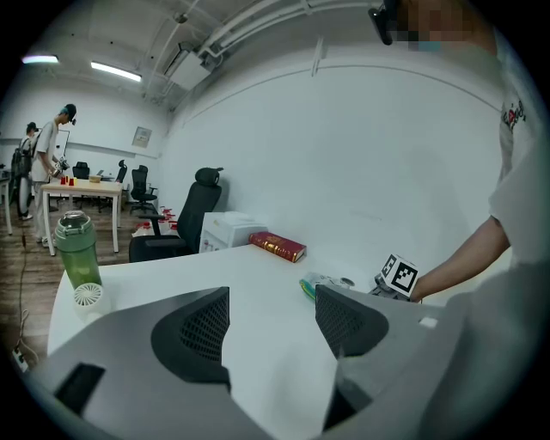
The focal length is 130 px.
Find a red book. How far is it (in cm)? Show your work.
Pixel: (289, 249)
Edges: (250, 234), (302, 255)
Apparent size = √((302 − 250)² + (255 − 234)²) = 56 px
Real size ≈ 28.4 cm
Distance = focal length × real size / apparent size = 130 × 28.4 / 56 = 65.9 cm
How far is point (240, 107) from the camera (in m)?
1.07
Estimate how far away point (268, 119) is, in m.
0.88
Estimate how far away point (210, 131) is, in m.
1.34
